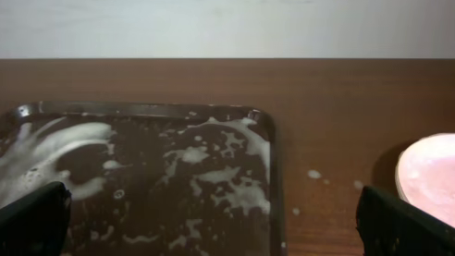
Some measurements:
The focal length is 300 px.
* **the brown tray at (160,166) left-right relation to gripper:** left
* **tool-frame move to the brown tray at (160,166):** 6.2 cm to the left, 15.9 cm down, 21.0 cm forward
